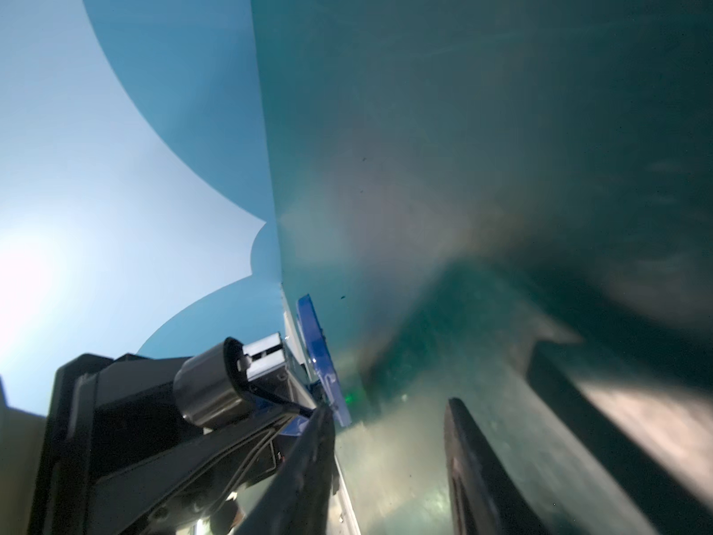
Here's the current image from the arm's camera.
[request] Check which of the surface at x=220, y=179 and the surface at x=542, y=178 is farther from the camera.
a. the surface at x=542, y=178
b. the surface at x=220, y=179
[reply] b
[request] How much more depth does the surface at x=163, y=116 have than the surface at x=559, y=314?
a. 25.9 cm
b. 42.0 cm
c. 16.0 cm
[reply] b
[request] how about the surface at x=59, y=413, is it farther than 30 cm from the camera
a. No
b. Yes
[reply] a
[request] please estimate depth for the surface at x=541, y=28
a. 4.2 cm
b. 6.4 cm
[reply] b
